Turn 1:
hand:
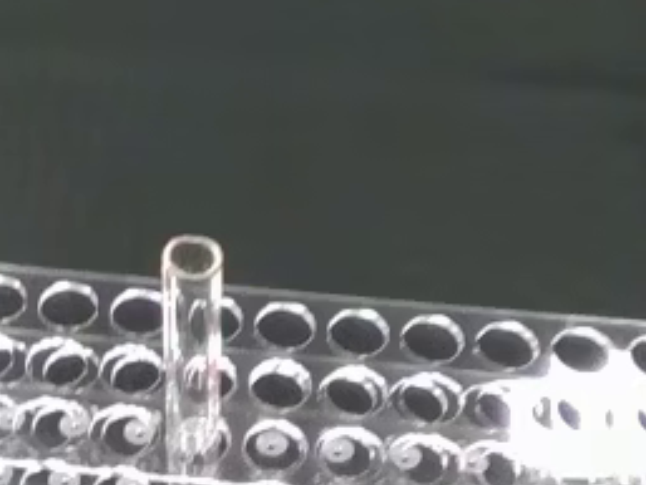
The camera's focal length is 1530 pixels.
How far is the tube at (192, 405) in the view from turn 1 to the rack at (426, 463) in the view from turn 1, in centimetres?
9.8 cm
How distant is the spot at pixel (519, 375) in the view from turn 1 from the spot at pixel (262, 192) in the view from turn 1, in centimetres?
15.9 cm
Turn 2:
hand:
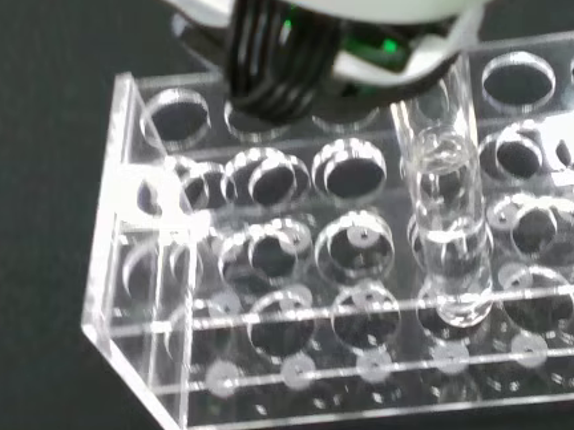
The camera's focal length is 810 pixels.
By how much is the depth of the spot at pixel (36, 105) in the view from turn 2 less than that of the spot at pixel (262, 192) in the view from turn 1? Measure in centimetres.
29.9 cm
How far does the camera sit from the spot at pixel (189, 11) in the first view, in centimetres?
71.9 cm
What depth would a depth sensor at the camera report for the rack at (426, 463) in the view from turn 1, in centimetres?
50.9 cm
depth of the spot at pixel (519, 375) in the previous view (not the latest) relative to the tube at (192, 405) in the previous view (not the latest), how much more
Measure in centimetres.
8.2 cm
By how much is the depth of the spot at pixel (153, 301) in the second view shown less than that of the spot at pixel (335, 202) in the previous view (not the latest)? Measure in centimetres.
42.0 cm
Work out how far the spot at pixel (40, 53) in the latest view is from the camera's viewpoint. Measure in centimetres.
36.0 cm
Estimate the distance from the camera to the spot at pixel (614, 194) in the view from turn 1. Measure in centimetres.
65.9 cm
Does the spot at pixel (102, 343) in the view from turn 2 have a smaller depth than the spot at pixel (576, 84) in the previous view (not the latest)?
yes
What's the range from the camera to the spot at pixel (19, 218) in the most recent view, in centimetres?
31.1 cm
